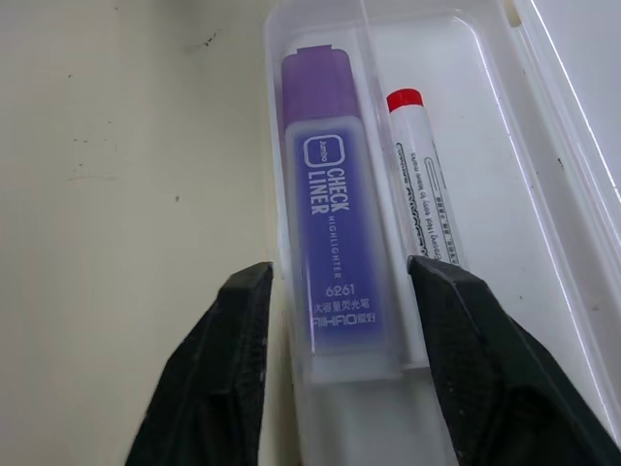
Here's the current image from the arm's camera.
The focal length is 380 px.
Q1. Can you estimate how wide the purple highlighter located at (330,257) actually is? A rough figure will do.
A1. 26 mm

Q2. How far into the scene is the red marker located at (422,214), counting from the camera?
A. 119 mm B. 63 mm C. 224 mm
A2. A

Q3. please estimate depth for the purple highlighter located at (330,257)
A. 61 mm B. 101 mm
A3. B

